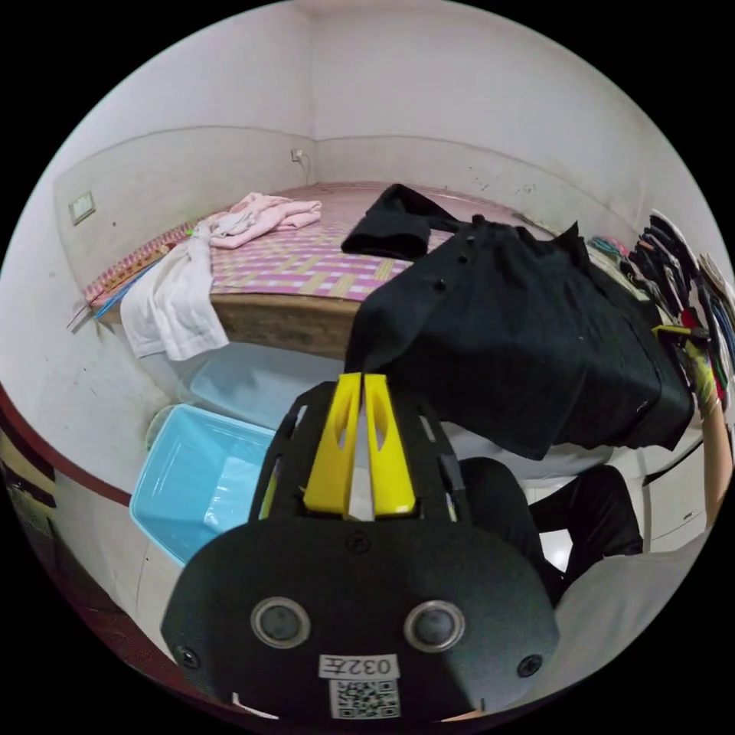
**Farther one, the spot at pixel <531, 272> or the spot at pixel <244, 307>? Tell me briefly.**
The spot at pixel <531, 272>, by depth.

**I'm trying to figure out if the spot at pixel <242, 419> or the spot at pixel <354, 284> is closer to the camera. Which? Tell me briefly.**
That would be the spot at pixel <354, 284>.

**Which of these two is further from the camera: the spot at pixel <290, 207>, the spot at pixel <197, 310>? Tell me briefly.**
Farther: the spot at pixel <290, 207>

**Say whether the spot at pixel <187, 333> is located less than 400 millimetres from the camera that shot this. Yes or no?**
yes

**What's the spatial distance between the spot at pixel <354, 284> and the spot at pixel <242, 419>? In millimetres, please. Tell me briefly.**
My estimate is 484 millimetres.

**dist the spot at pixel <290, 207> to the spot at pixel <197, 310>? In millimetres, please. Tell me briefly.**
Roughly 280 millimetres in a straight line.

